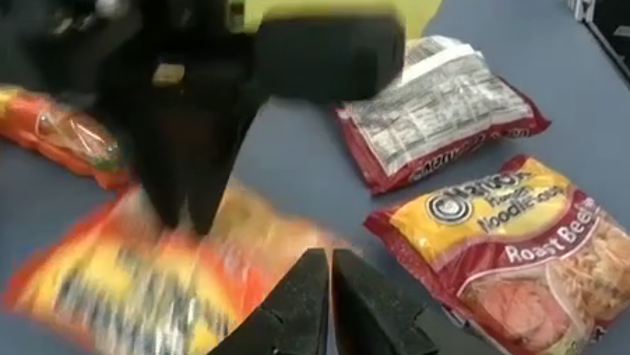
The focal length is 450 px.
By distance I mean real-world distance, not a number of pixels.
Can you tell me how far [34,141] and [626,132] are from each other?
1.418 ft

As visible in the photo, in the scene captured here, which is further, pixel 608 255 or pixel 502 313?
pixel 608 255

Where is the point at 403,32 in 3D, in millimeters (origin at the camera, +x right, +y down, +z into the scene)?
(29, -47, 152)

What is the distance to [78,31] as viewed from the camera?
10.6cm

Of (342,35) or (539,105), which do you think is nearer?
(342,35)

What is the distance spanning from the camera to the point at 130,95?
164 mm

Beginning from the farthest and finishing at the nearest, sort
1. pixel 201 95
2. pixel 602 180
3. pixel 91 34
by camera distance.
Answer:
pixel 602 180
pixel 201 95
pixel 91 34

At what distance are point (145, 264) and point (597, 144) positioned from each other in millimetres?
343

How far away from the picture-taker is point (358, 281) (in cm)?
8.6

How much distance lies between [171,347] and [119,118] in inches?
3.57

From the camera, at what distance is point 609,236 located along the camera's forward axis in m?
0.25

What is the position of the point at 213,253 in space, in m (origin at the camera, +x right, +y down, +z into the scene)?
(-0.046, 0.034, 0.199)

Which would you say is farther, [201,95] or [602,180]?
[602,180]

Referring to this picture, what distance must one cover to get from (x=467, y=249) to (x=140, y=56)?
175 millimetres

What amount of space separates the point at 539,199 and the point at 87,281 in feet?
0.77

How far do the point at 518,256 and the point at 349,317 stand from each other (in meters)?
0.17

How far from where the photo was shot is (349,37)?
12.5 cm

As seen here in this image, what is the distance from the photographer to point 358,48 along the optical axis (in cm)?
12.4

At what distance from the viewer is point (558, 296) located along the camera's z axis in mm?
215

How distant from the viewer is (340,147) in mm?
311

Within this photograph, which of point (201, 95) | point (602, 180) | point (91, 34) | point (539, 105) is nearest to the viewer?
point (91, 34)

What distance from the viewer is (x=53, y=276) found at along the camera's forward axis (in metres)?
0.18

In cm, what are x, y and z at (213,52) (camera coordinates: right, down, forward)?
(-3.6, -4.4, 16.0)
